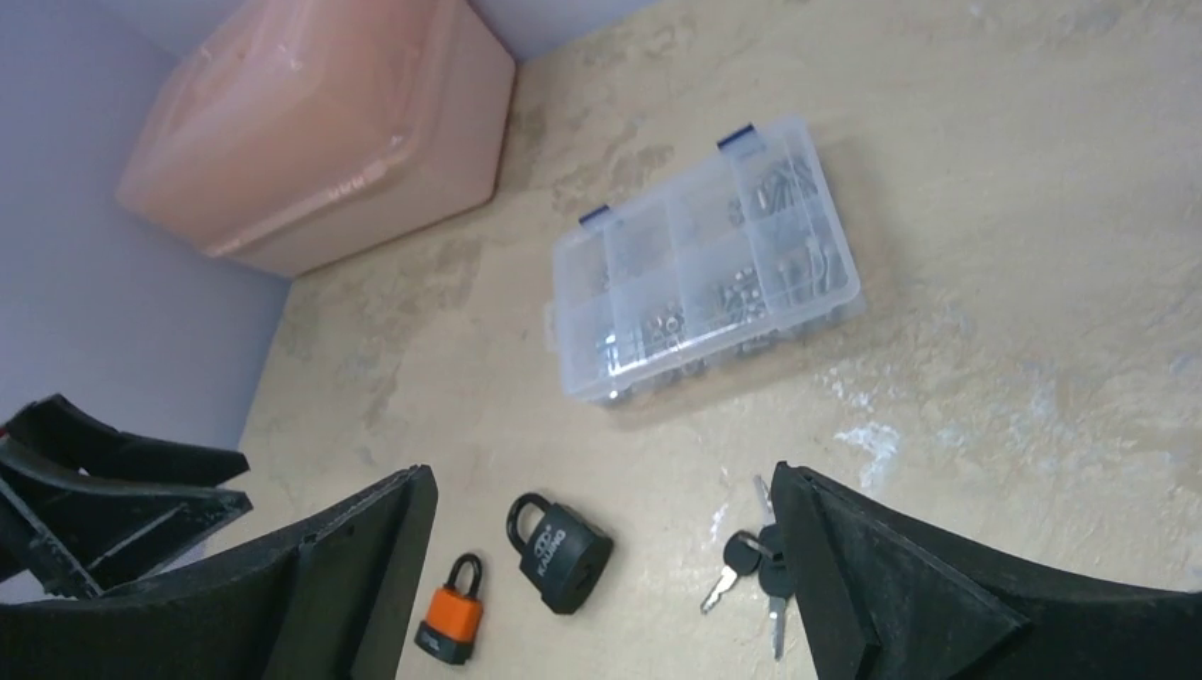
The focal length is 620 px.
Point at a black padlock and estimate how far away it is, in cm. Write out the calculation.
Location: (564, 551)
Endpoints: (529, 579), (577, 514)
Apparent size = sqrt((577 - 529)^2 + (579 - 514)^2) = 81 px
Physical size ≈ 5.4 cm
Depth = focal length * physical size / apparent size = 620 * 5.4 / 81 = 41.3 cm
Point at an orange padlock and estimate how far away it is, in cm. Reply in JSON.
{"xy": [448, 626], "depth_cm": 43.5}
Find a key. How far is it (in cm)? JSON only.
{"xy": [740, 553], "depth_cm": 34.8}
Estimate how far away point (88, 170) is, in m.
0.689
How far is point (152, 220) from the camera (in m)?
0.693
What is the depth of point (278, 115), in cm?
49.8
